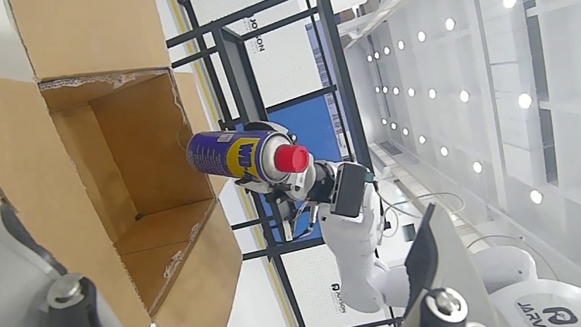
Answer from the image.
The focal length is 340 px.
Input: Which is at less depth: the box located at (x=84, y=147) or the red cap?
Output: The red cap.
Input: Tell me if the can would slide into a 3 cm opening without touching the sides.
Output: Nope.
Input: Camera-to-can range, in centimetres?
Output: 40.4 cm.
